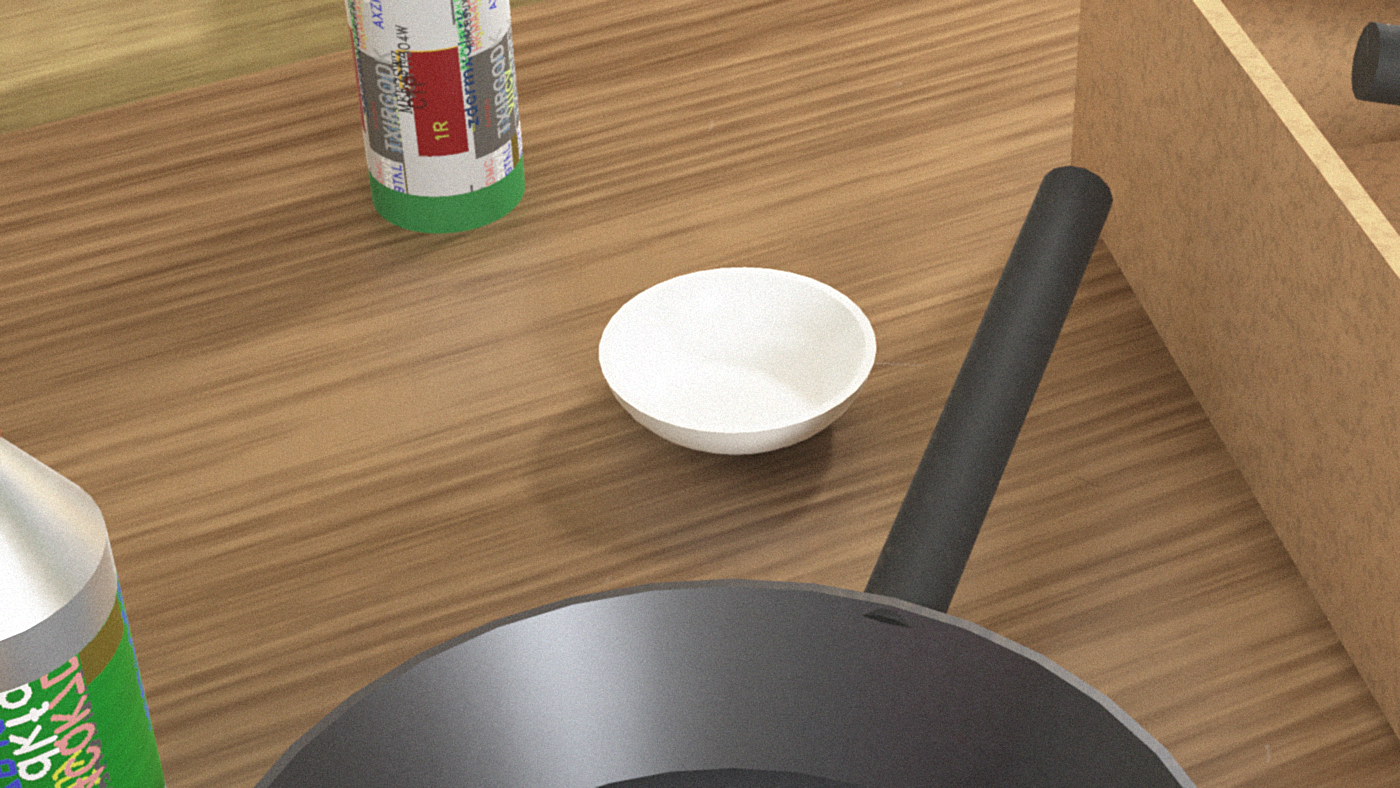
Prompt: The bowl near 737,358 is it farther from camera than the surface at 1380,698?
Response: yep

Prompt: The surface at 403,754 is it farther from camera than the surface at 414,60?
Response: nope

Prompt: The surface at 473,760 is it farther from camera than the surface at 901,466?
Response: nope

Prompt: The surface at 832,365 is it farther from camera than the surface at 656,726?
Response: yep

Prompt: How far do you reckon the bowl near 737,358 is from the surface at 656,726? Give it in inches.
Response: around 6.8 inches

Prompt: Find the real distance, not the image one, between the surface at 414,60 and the surface at 901,466. Give it in inches.
Response: around 8.3 inches

Prompt: Work out how far the surface at 473,760 is from the surface at 403,754. Give it in inches.
Response: around 0.8 inches

